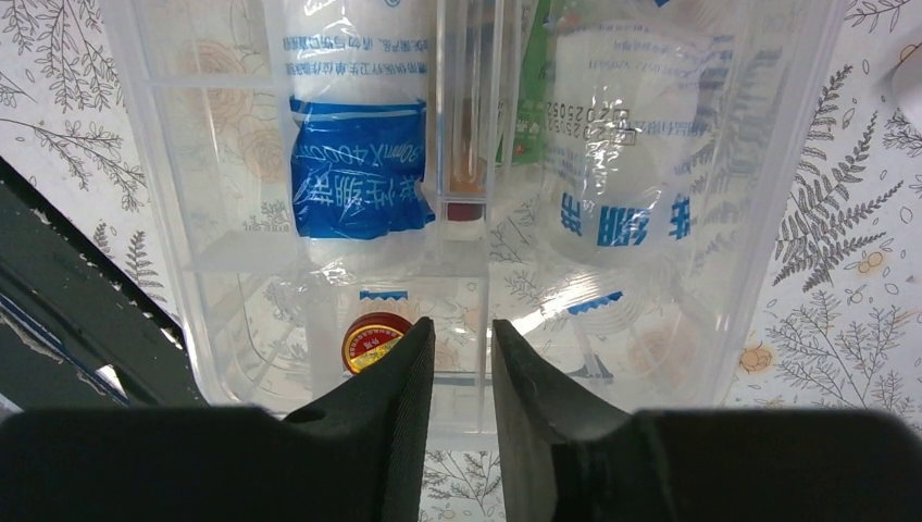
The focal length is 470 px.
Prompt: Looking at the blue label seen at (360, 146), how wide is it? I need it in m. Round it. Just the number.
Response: 0.03

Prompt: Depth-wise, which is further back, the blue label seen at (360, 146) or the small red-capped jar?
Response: small red-capped jar

